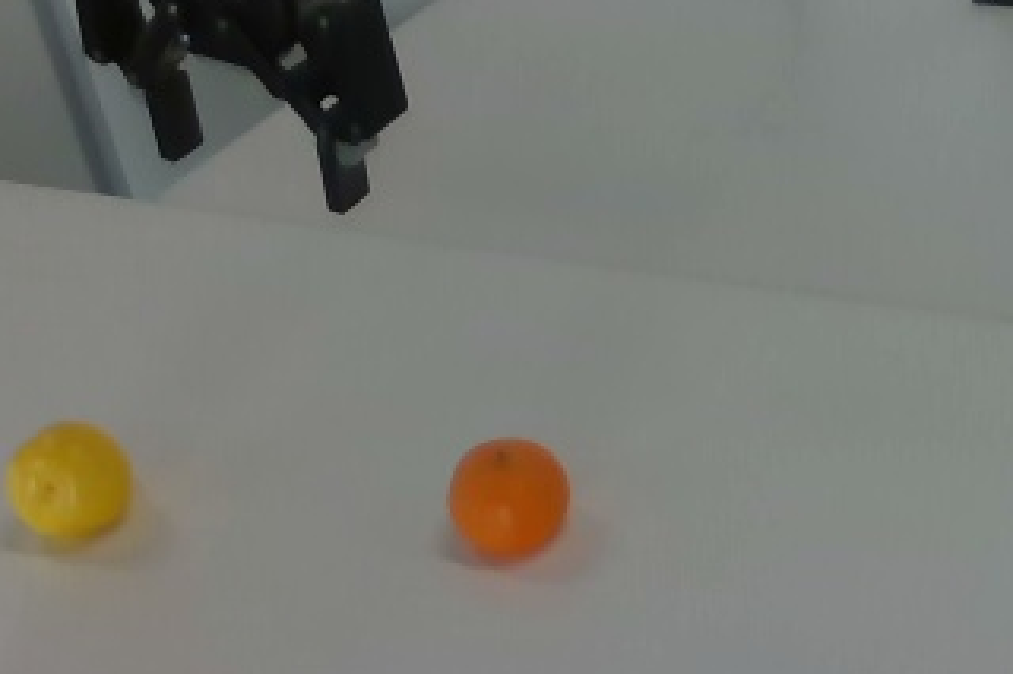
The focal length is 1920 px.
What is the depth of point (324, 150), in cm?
80.6
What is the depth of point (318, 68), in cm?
79.7
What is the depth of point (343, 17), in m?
0.759
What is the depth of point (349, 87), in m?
0.774
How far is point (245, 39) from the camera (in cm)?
77.7
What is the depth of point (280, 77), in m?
0.783
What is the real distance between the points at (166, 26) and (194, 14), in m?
0.013
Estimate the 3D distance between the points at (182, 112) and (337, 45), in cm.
12.9
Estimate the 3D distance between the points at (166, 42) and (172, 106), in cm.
5.1
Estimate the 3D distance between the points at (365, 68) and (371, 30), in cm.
1.5
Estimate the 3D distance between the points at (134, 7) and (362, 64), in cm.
13.3
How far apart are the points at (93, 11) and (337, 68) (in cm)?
12.9
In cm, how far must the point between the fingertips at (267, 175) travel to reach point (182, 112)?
4.9
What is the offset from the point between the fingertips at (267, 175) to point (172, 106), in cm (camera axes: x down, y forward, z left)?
-3.0, -0.3, 4.1
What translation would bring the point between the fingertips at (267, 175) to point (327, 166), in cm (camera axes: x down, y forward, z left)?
0.0, -4.0, -3.5
